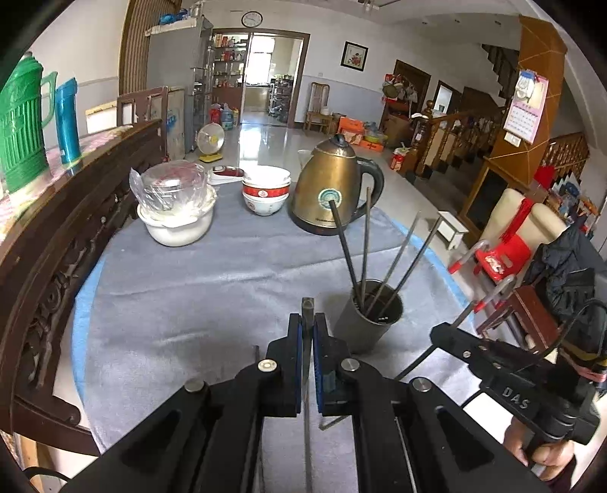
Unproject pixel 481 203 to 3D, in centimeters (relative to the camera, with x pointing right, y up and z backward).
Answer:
(179.8, 57.5, -177.7)

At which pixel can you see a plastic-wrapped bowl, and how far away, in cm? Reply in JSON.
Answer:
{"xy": [176, 220], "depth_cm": 39.1}

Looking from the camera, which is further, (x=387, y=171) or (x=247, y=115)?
(x=247, y=115)

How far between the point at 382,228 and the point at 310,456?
1.919 ft

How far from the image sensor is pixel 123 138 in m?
0.433

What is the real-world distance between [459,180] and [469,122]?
3.419 ft

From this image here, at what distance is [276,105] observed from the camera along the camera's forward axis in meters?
3.998

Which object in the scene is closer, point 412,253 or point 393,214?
point 412,253

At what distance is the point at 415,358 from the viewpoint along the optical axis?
0.351 m

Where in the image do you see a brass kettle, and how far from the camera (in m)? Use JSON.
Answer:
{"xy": [330, 190], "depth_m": 0.491}

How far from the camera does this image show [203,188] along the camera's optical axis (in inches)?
16.86

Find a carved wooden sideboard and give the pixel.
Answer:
(57, 228)

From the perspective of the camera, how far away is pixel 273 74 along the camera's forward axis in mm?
3479

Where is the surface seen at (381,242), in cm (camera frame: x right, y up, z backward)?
(20.6, 4.8, -59.1)

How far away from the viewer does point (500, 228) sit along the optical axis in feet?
4.290

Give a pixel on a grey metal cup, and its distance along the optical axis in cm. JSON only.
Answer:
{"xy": [370, 326], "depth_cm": 28.9}

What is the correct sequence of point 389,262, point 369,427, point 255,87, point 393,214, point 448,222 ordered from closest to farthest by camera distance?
point 369,427 < point 389,262 < point 448,222 < point 393,214 < point 255,87

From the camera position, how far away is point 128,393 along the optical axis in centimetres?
22.6

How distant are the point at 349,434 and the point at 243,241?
0.426 meters

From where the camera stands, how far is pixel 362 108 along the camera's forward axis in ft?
12.748

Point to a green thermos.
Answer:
[21, 125]

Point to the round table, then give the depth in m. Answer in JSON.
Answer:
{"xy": [190, 284], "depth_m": 0.393}

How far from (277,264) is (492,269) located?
60.73 inches
